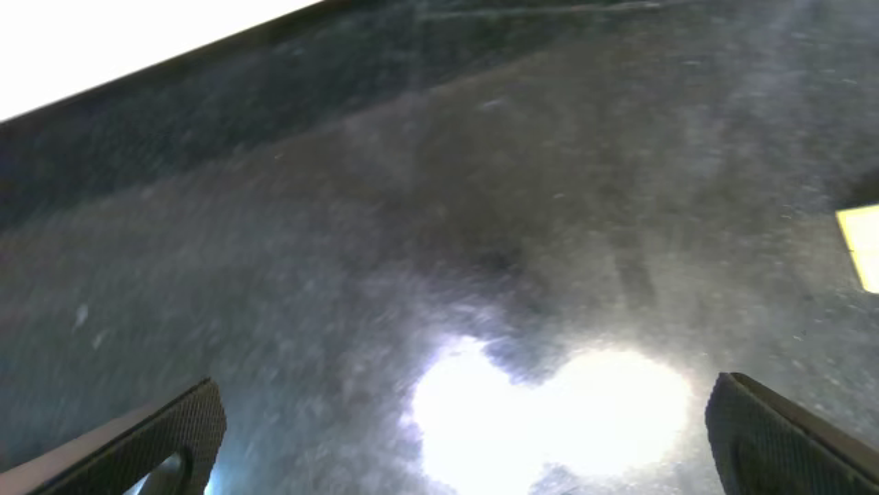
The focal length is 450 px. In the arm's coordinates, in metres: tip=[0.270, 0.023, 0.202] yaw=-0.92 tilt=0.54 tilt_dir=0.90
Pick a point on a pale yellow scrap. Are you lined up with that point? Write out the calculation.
Pale yellow scrap: at (861, 246)
Where the gripper would land: (483, 314)
Error right in the image ~ 0.216 m
Error up in the image ~ 0.047 m
Image right, in the arm's axes = (cos(yaw), sin(yaw)) = (cos(-0.92), sin(-0.92)) = (0.606, -0.796)
Image up, in the arm's axes = (-sin(yaw), cos(yaw)) = (0.796, 0.606)
Move = error right * image right + error up * image up = 0.216 * (0.606, -0.796) + 0.047 * (0.796, 0.606) = (0.168, -0.143) m
Target = tip + move = (0.270, 0.023) + (0.168, -0.143) = (0.438, -0.120) m
Distance to move = sqrt(0.168**2 + (-0.143)**2) = 0.221 m
Lined up (within 0.02 m)? 0.221 >= 0.02, so no
